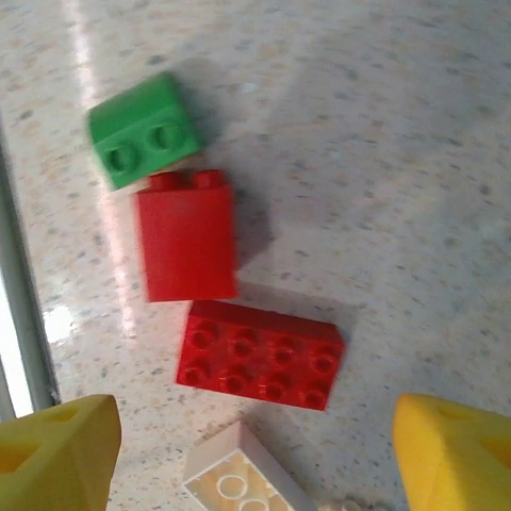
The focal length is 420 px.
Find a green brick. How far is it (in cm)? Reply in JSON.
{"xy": [143, 130], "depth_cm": 13.3}
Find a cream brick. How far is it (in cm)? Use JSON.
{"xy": [242, 484], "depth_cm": 17.9}
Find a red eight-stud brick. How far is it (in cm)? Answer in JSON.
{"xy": [260, 353], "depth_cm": 16.4}
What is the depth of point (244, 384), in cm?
16.2
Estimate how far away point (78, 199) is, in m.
0.167
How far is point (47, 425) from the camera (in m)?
0.074
